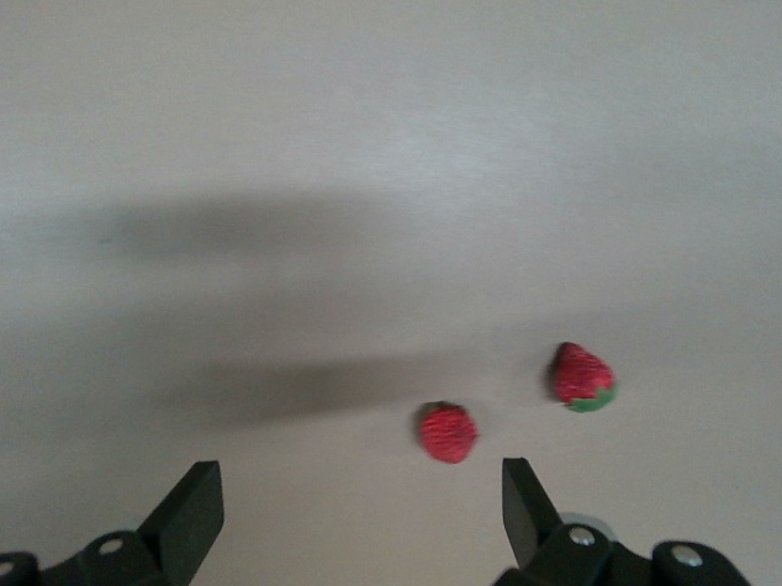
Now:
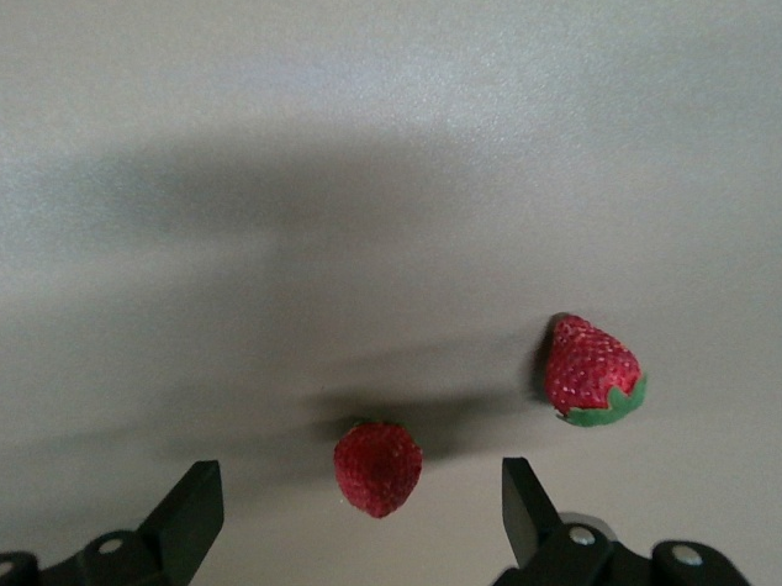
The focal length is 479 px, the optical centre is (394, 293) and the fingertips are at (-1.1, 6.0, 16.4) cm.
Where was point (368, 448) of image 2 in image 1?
[449, 420]
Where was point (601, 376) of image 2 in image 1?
[591, 379]
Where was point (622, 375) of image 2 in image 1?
[605, 379]
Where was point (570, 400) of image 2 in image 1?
[572, 393]
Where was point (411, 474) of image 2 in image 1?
[470, 438]
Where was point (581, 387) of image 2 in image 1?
[578, 386]
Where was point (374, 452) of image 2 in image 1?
[452, 422]
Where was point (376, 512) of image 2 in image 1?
[452, 459]
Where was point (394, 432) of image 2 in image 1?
[461, 412]
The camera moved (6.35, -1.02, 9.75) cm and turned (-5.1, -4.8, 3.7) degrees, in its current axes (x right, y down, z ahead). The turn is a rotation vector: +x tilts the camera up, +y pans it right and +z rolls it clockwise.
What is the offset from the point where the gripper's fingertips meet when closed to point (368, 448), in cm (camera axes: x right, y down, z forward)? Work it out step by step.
Same point in image 1: (449, 420)
Lens distortion: small
Corrected for the turn = (449, 420) rotated by (5.1, 4.8, -3.7) degrees = (495, 372)
Shift in x = 495 - 368 = 127 px
Pixels from centre = 495 - 394 = 101 px
Depth = (focal length * move right - pixels from centre * move ahead) / shift = (479 * 6.35 - 101 * 9.75) / 127 = (3041.65 - 984.75) / 127 = 2056.9 / 127 = 16.2 cm
Right of the camera = (x - centre x) * depth / focal length = (368 - 394) * 16.2 / 479 = -0.9 cm
Down from the camera = (y - centre y) * depth / focal length = (448 - 293) * 16.2 / 479 = 5.2 cm
Offset = (right, down, depth) - fingertips = (-0.9, 5.2, 16.2) - (-1.1, 6.0, 16.4) = (0.2, -0.8, -0.2) cm
Would closing now pinch that exact spot? yes
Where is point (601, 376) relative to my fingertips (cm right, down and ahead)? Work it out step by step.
Same point in image 1: (591, 379)
Lens distortion: small
Corrected for the turn = (591, 379) rotated by (5.1, 4.8, -3.7) degrees = (641, 324)
Shift in y = 324 - 376 = -52 px
Pixels from centre = 324 - 293 = 31 px
Depth = (focal length * move down - pixels from centre * move ahead) / shift = (479 * (-1.02) - 31 * 9.75) / (-52) = (-488.58 - 302.25) / (-52) = -790.83 / (-52) = 15.2 cm
Right of the camera = (x - centre x) * depth / focal length = (601 - 394) * 15.2 / 479 = 6.6 cm
Down from the camera = (y - centre y) * depth / focal length = (376 - 293) * 15.2 / 479 = 2.6 cm
Offset = (right, down, depth) - fingertips = (6.6, 2.6, 15.2) - (-1.1, 6.0, 16.4) = (7.7, -3.4, -1.2) cm
Would closing now pinch that exact spot? no
